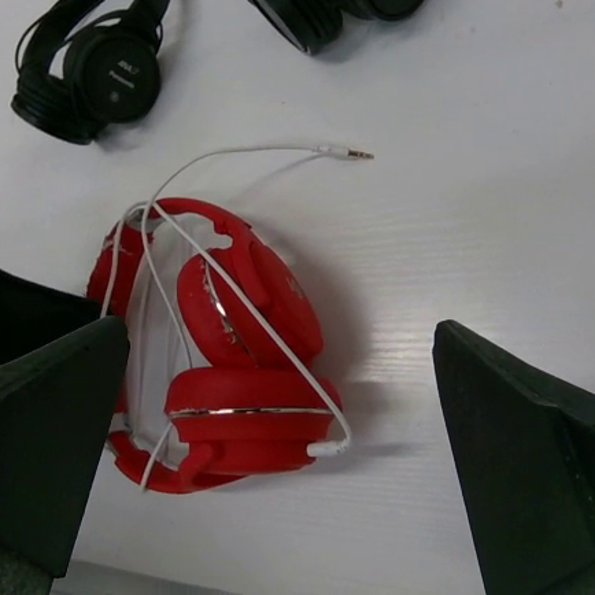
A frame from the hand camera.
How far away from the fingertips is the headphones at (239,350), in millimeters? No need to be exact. 120
